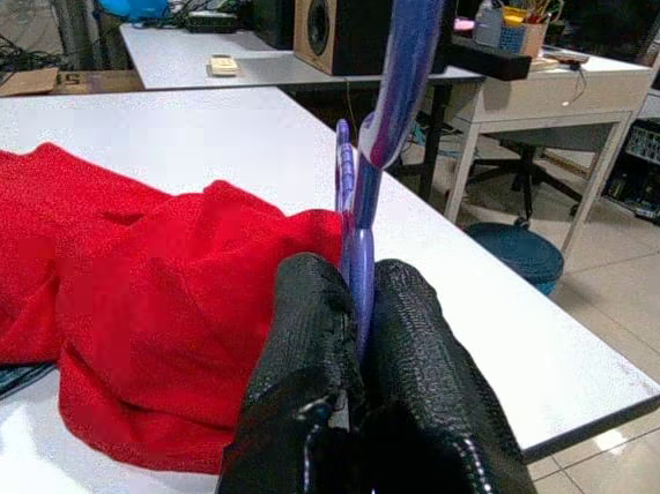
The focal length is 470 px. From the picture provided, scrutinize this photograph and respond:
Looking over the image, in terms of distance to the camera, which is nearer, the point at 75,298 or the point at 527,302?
the point at 75,298

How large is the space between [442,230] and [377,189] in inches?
14.46

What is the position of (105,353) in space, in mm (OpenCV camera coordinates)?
(-111, 53, 225)

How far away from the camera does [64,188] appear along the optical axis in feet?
1.264

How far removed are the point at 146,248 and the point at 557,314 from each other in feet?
0.905

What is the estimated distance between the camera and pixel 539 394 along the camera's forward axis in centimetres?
26.9

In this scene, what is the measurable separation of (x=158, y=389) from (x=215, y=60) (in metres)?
0.806

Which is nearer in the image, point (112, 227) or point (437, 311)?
point (437, 311)

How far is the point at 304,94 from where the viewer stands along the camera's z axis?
88.6cm

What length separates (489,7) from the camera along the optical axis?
1.014m

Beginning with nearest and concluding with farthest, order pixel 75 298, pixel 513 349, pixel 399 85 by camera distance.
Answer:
pixel 399 85
pixel 75 298
pixel 513 349

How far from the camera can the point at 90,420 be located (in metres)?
0.218

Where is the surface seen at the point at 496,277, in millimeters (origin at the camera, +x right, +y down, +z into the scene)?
(130, 24, 367)

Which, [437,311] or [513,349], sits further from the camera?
[513,349]

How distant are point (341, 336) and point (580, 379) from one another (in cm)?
26.7

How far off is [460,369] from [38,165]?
47.7cm

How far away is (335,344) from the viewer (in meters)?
0.066

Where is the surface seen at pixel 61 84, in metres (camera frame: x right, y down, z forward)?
(-0.805, -0.487, 1.343)

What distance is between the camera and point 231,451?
0.202ft

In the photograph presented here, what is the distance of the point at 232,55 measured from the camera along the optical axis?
1.009 meters

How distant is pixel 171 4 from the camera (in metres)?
1.389

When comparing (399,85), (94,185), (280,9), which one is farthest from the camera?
(280,9)

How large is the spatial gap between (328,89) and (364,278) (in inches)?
33.86
